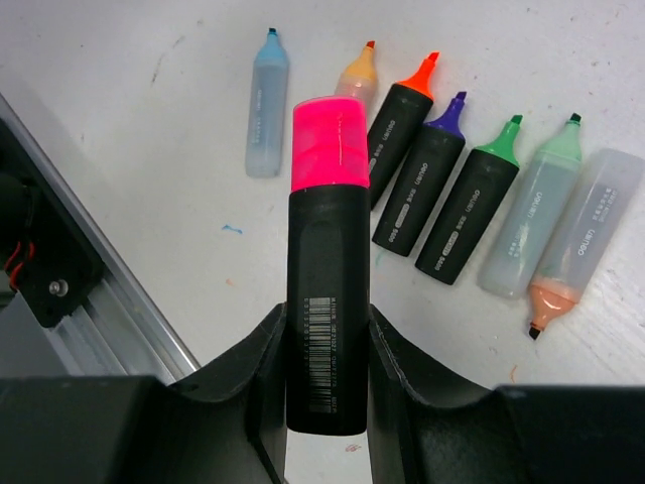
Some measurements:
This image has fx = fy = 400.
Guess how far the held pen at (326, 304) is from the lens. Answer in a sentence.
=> The photo places the held pen at (326, 304) at a depth of 11.4 cm.
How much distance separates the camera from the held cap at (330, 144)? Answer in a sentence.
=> Relative to the camera, the held cap at (330, 144) sits at a depth of 12.3 cm.
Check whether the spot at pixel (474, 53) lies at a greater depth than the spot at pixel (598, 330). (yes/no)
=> Yes
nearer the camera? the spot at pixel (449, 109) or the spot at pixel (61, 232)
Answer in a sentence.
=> Of the spot at pixel (449, 109) and the spot at pixel (61, 232), the lower depth value goes to the spot at pixel (449, 109).
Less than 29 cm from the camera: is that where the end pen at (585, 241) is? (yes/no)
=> Yes
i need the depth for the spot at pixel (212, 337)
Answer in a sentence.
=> The camera sees the spot at pixel (212, 337) at a depth of 27.2 cm.
